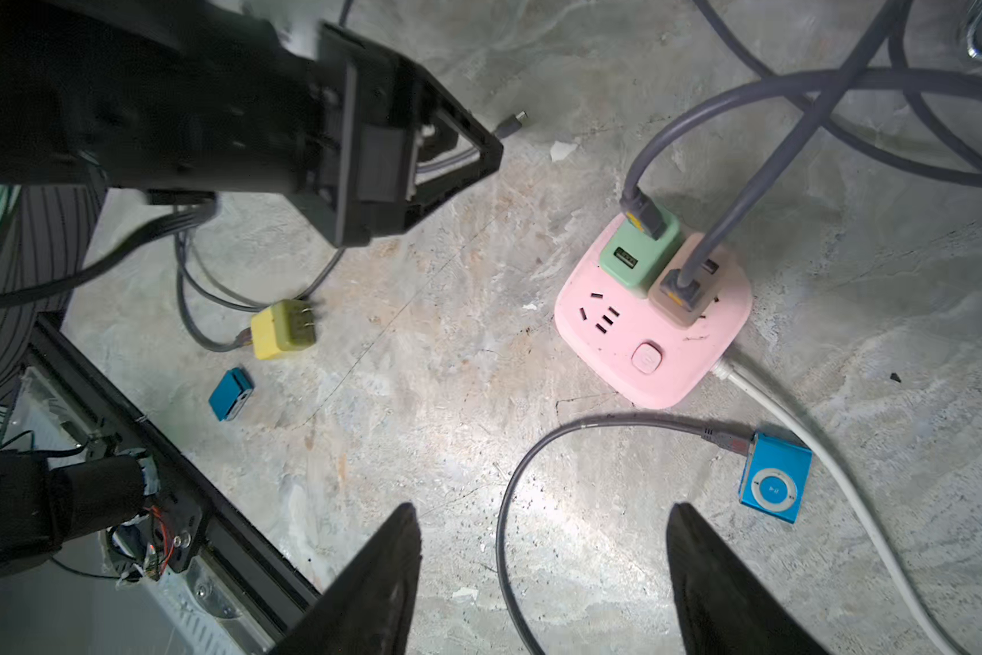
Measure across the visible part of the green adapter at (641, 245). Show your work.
True size ≈ 2.9 cm
Edge pixels: (617, 229), (667, 263)
Size in pixels = √((667 − 617)² + (263 − 229)²) = 60 px
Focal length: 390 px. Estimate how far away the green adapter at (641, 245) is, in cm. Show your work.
Distance from the camera = focal length × true size ÷ size in pixels = 390 × 2.9 ÷ 60 = 18.9 cm
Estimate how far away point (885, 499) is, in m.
0.213
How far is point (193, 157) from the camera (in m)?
0.119
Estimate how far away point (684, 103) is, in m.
0.263
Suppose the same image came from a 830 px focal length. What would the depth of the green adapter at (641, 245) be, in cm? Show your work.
Distance from the camera = focal length × true size ÷ size in pixels = 830 × 2.9 ÷ 60 = 40.1 cm
